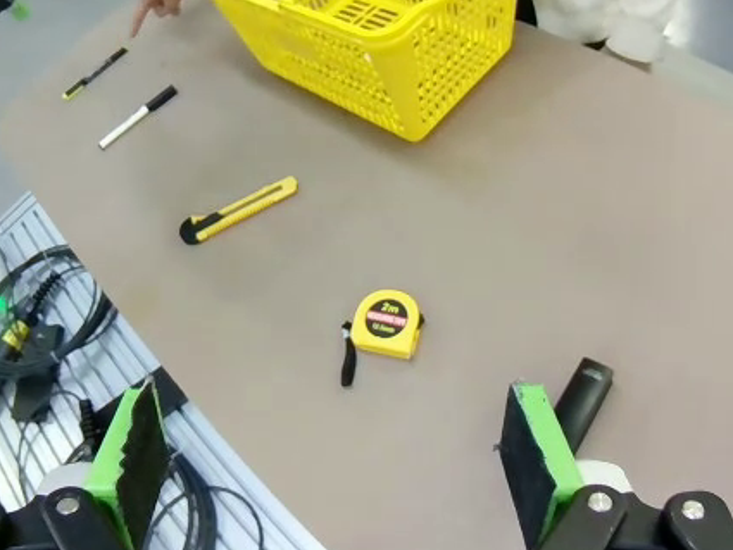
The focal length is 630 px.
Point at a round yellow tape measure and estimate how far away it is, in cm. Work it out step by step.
Location: (385, 326)
Endpoints: (345, 347), (420, 311)
Size in the image = sqrt((420 - 345)**2 + (347 - 311)**2) = 83 px
Real size ~ 7.6 cm
Distance = focal length * real size / size in the image = 630 * 7.6 / 83 = 57.7 cm
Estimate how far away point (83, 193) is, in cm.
80.5
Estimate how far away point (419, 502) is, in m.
0.463
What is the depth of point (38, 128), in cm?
94.0
